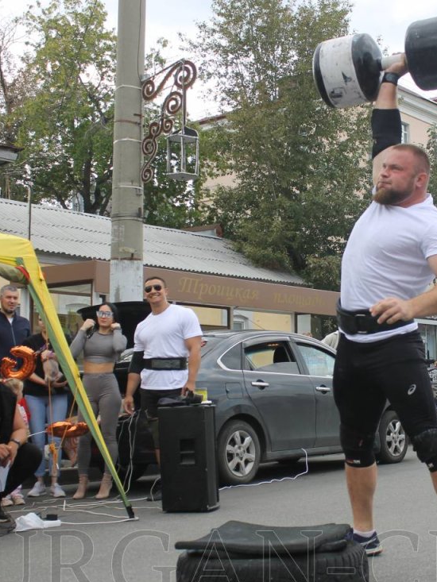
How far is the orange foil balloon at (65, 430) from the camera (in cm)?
748.8
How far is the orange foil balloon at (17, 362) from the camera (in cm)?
754.3
